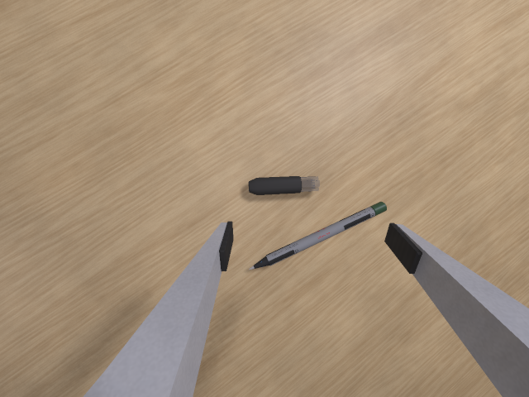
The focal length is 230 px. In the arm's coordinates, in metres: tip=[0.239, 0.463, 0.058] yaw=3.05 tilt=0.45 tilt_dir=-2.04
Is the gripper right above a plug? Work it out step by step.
Plug: at (283, 185)
Spot straight below the gripper: (269, 211)
Gap right in the picture: about 0.008 m
Gap up in the picture: about 0.021 m
Picture right, in the arm's axes = (cos(yaw), sin(yaw)) = (cos(3.05), sin(3.05)) = (-0.996, 0.091)
Picture up, in the arm's axes = (-sin(yaw), cos(yaw)) = (-0.091, -0.996)
Move = gap right * picture right + gap up * picture up = 0.008 * (-0.996, 0.091) + 0.021 * (-0.091, -0.996) = (-0.010, -0.020) m
Target = tip + move = (0.239, 0.463) + (-0.010, -0.020) = (0.229, 0.443) m
Distance to move = sqrt((-0.010)^2 + (-0.020)^2) = 0.022 m
Lined up (within 0.02 m)? 0.022 >= 0.02, so no
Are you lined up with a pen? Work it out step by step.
Pen: at (321, 235)
Spot straight below the gripper: (269, 211)
Gap right in the picture: about 0.041 m
Gap up in the picture: about -0.018 m
Picture right, in the arm's axes = (cos(yaw), sin(yaw)) = (cos(3.05), sin(3.05)) = (-0.996, 0.091)
Picture up, in the arm's axes = (-sin(yaw), cos(yaw)) = (-0.091, -0.996)
Move = gap right * picture right + gap up * picture up = 0.041 * (-0.996, 0.091) + (-0.018) * (-0.091, -0.996) = (-0.039, 0.022) m
Target = tip + move = (0.239, 0.463) + (-0.039, 0.022) = (0.200, 0.485) m
Distance to move = sqrt((-0.039)^2 + 0.022^2) = 0.045 m
Lined up (within 0.02 m)? 0.045 >= 0.02, so no
